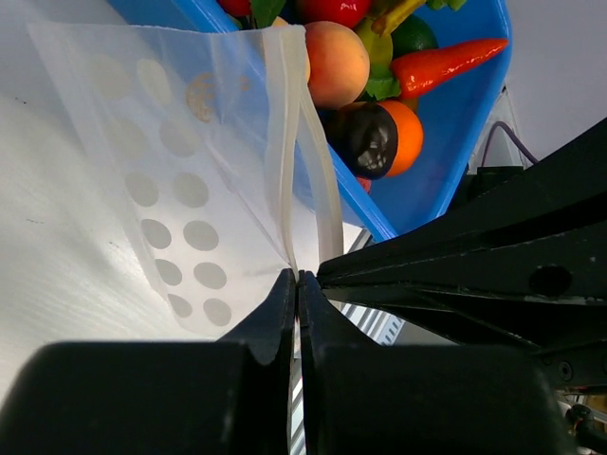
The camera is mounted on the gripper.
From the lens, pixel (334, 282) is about 14 cm away.
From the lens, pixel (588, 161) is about 9 cm away.
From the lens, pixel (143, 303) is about 30 cm away.
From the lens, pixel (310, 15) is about 33 cm away.
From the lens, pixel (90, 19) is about 25 cm away.
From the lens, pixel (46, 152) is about 25 cm away.
